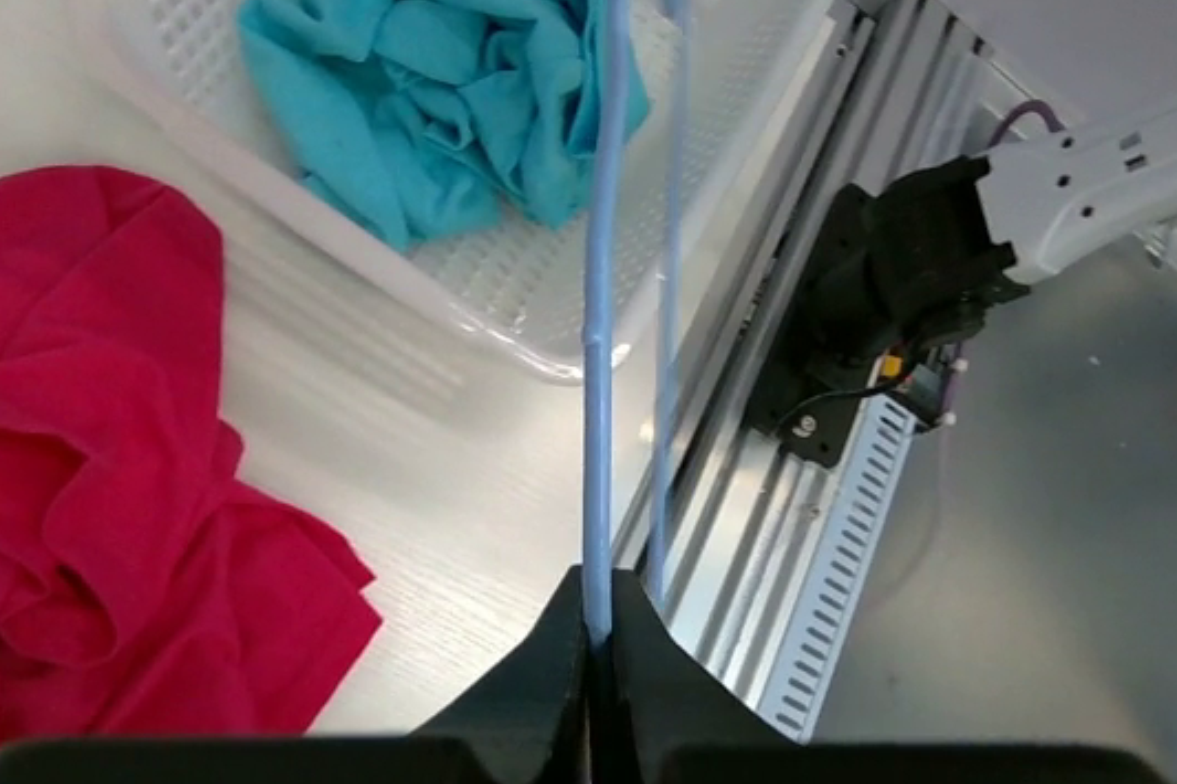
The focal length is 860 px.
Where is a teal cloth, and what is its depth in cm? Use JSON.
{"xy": [427, 71], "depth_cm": 42.9}
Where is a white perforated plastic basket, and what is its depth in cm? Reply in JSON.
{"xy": [157, 14], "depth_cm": 36.1}
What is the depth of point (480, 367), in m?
0.470
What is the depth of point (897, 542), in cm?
56.0
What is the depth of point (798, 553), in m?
0.528
